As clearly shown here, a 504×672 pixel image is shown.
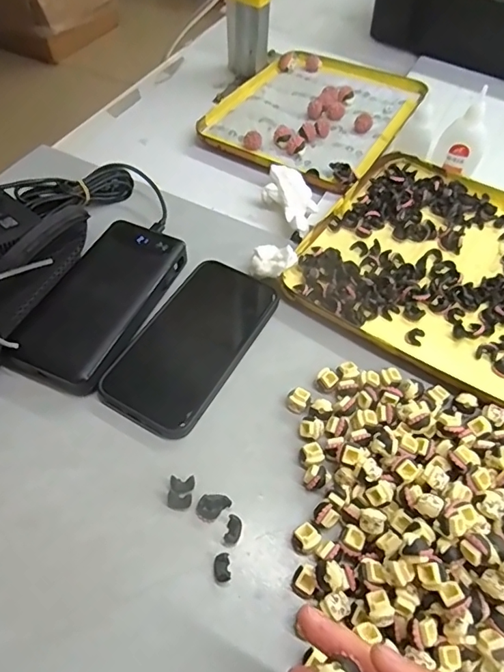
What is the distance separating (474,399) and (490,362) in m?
0.046

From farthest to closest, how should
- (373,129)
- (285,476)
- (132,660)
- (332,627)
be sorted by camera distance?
1. (373,129)
2. (285,476)
3. (132,660)
4. (332,627)

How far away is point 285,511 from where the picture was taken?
1.022 feet

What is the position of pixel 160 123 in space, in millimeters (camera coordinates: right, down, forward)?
(-110, -253, 576)

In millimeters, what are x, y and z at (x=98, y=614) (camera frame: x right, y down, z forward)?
(-87, 158, 274)

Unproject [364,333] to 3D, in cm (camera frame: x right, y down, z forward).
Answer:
(9.0, -0.2, 38.6)

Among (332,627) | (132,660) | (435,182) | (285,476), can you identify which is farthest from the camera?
(435,182)

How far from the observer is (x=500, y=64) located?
61.3 centimetres

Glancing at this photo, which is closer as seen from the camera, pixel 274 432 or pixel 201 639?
pixel 201 639

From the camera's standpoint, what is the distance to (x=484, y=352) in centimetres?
38.3

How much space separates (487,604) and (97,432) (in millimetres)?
263

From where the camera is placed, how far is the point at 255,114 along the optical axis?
576mm

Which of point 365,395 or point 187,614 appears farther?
point 365,395

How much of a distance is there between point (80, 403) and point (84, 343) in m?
0.044

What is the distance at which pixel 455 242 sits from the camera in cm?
45.7

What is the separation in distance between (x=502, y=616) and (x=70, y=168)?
0.541 meters

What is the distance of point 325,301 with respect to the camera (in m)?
0.398

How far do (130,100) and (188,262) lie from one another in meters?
0.307

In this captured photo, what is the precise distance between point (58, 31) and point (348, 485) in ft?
8.068

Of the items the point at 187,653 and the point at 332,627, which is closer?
the point at 332,627

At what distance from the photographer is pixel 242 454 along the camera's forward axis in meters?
0.331

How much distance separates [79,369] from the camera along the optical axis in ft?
1.128

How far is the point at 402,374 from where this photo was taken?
36.4 cm
